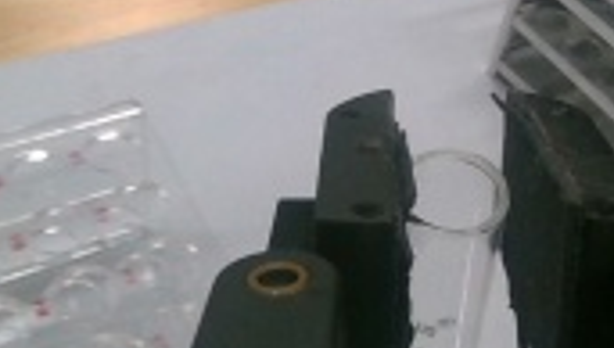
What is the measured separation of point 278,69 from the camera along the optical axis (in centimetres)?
39.8

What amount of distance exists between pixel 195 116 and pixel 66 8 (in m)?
0.131

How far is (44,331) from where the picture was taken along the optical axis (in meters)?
0.213

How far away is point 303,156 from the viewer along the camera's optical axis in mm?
360

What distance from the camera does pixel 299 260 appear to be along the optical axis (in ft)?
0.254

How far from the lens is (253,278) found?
0.076 m

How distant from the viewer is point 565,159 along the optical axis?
8.9 cm

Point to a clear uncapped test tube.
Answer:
(450, 310)

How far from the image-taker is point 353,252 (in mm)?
81

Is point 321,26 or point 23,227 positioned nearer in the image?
point 23,227

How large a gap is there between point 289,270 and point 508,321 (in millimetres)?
251

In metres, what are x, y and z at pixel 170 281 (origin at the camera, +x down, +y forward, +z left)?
(0.030, 0.226, 0.038)

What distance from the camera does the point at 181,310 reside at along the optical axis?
0.220 metres

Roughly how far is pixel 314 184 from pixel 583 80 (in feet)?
0.436

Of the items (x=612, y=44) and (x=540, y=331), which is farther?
(x=612, y=44)

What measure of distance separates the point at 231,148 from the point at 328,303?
0.952 ft

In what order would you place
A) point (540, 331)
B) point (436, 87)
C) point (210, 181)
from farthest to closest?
point (436, 87)
point (210, 181)
point (540, 331)

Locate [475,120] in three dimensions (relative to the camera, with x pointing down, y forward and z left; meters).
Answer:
(-0.027, 0.387, -0.085)
